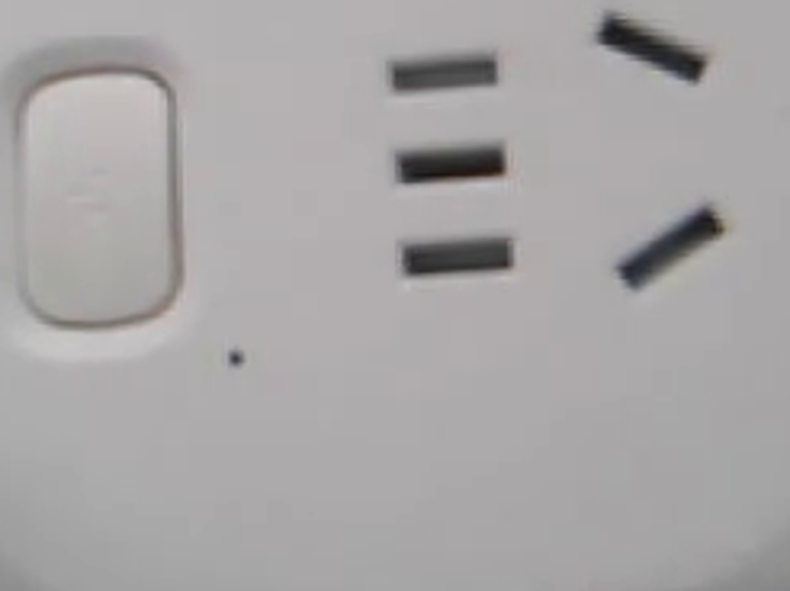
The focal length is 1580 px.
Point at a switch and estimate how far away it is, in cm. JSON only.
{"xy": [97, 126], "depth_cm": 10.6}
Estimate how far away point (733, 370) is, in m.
0.099
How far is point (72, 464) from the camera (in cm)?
10.2
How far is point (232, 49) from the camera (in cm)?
10.5
